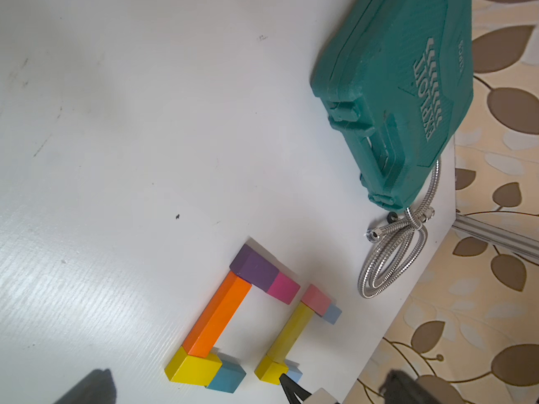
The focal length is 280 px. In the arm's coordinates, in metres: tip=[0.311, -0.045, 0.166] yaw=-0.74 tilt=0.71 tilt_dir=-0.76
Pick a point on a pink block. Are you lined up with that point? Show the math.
Pink block: pixel (284, 288)
Spot straight below the gripper: (111, 224)
Offset right in the image ≈ 0.167 m
Offset up in the image ≈ -0.131 m
Image right, in the arm's axes = (cos(yaw), sin(yaw)) = (cos(-0.74), sin(-0.74)) = (0.738, -0.674)
Image up, in the arm's axes = (-sin(yaw), cos(yaw)) = (0.674, 0.738)
Move = offset right × image right + offset up × image up = 0.167 × (0.738, -0.674) + (-0.131) × (0.674, 0.738) = (0.035, -0.209) m
Target = tip + move = (0.311, -0.045) + (0.035, -0.209) = (0.346, -0.254) m
Distance to move = √(0.035² + (-0.209)²) = 0.212 m
Lined up (within 0.02 m)? 0.212 ≥ 0.02, so no
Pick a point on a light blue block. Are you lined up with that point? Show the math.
Light blue block: pixel (231, 374)
Spot straight below the gripper: (111, 224)
Offset right in the image ≈ 0.087 m
Offset up in the image ≈ -0.217 m
Image right, in the arm's axes = (cos(yaw), sin(yaw)) = (cos(-0.74), sin(-0.74)) = (0.738, -0.674)
Image up, in the arm's axes = (-sin(yaw), cos(yaw)) = (0.674, 0.738)
Move = offset right × image right + offset up × image up = 0.087 × (0.738, -0.674) + (-0.217) × (0.674, 0.738) = (-0.082, -0.219) m
Target = tip + move = (0.311, -0.045) + (-0.082, -0.219) = (0.229, -0.264) m
Distance to move = √((-0.082)² + (-0.219)²) = 0.234 m
Lined up (within 0.02 m)? 0.234 ≥ 0.02, so no
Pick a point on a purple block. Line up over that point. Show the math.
Purple block: pixel (251, 265)
Spot straight below the gripper: (111, 224)
Offset right in the image ≈ 0.115 m
Offset up in the image ≈ -0.077 m
Image right, in the arm's axes = (cos(yaw), sin(yaw)) = (cos(-0.74), sin(-0.74)) = (0.738, -0.674)
Image up, in the arm's axes = (-sin(yaw), cos(yaw)) = (0.674, 0.738)
Move = offset right × image right + offset up × image up = 0.115 × (0.738, -0.674) + (-0.077) × (0.674, 0.738) = (0.033, -0.134) m
Target = tip + move = (0.311, -0.045) + (0.033, -0.134) = (0.344, -0.179) m
Distance to move = √(0.033² + (-0.134)²) = 0.138 m
Lined up before the move (within 0.02 m)? 0.138 ≥ 0.02, so no
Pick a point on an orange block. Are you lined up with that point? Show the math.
Orange block: pixel (234, 288)
Spot straight below the gripper: (111, 224)
Offset right in the image ≈ 0.095 m
Offset up in the image ≈ -0.095 m
Image right, in the arm's axes = (cos(yaw), sin(yaw)) = (cos(-0.74), sin(-0.74)) = (0.738, -0.674)
Image up, in the arm's axes = (-sin(yaw), cos(yaw)) = (0.674, 0.738)
Move = offset right × image right + offset up × image up = 0.095 × (0.738, -0.674) + (-0.095) × (0.674, 0.738) = (0.006, -0.134) m
Target = tip + move = (0.311, -0.045) + (0.006, -0.134) = (0.317, -0.179) m
Distance to move = √(0.006² + (-0.134)²) = 0.134 m
Lined up (within 0.02 m)? 0.134 ≥ 0.02, so no
